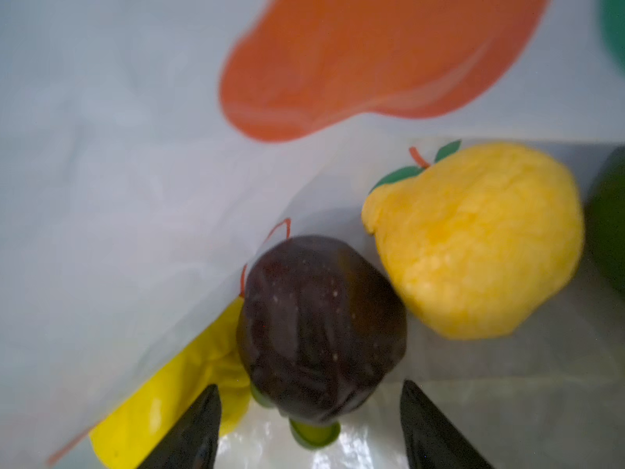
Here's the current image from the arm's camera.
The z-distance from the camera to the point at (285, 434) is 12.1 cm.
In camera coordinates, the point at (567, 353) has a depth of 9.2 cm.
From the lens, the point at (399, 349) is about 8.4 cm away.
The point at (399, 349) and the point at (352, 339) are 2.2 cm apart.
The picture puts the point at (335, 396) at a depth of 7.0 cm.
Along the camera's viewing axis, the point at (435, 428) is 6.9 cm out.
